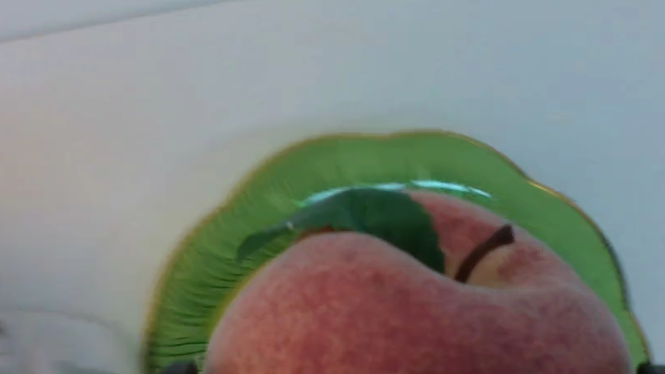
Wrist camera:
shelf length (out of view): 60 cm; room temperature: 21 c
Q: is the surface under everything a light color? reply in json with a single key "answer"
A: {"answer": "yes"}
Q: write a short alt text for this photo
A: a close-up of a pinkish fruit with a stem and leaf on a green, gold-rimmed plate.
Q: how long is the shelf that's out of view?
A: the shelf is 60 cm long.
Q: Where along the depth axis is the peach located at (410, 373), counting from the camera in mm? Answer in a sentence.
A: The camera is separated from the peach located at (410, 373) by 94 millimeters.
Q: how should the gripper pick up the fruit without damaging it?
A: close gently around its rounded sides and avoid pulling on the stem or leaf.
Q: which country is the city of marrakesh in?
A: morocco
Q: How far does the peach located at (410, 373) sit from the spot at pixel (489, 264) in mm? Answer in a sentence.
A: The spot at pixel (489, 264) and the peach located at (410, 373) are 32 millimeters apart.
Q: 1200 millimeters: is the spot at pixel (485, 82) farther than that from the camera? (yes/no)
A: no
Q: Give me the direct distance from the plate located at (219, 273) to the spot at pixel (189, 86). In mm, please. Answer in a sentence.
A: In the real scene, the plate located at (219, 273) and the spot at pixel (189, 86) are separated by 136 millimeters, point to point.
